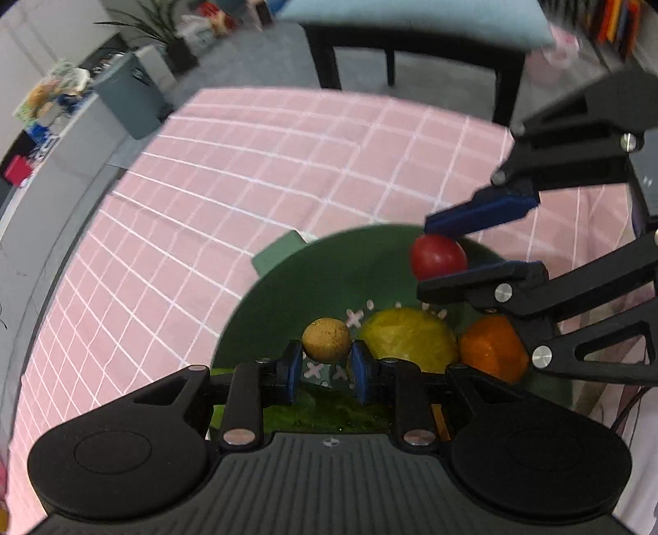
> Does the red round fruit located at x=438, y=257 or the spot at pixel x=145, y=337 sit farther from the camera? Return JSON.
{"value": "spot at pixel x=145, y=337"}
> Has the small tan round fruit located at x=327, y=340 got more than 30 centimeters of space between it and the camera? Return JSON.
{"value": false}
> Relative to the green bowl located at x=329, y=264, how far back does the pink checked tablecloth located at x=230, y=173 sit? [centimeters] Return JSON.
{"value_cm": 13.3}
> what depth is the point located at x=411, y=340 at
[centimeters] Return JSON.
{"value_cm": 14.6}
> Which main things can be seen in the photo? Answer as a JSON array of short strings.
["robot grippers", "bowl", "fruit", "checked tablecloth", "cushioned seat", "potted plant"]
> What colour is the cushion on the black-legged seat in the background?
The cushion is light blue.
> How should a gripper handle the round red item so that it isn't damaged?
Grip it gently around its sides with light, even pressure so it isn't squashed or dropped.
